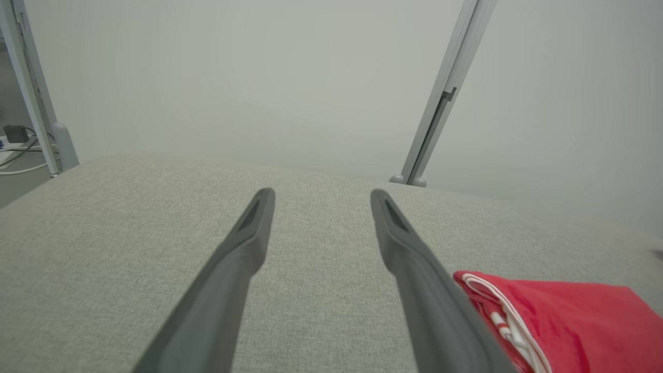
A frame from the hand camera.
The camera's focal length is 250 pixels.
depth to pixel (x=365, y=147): 70.4 cm.
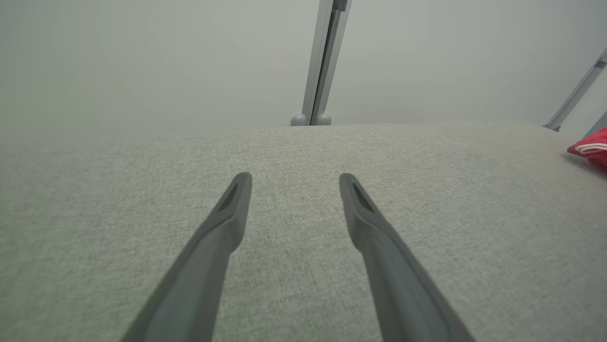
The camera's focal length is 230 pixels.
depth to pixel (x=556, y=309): 11.8 cm.
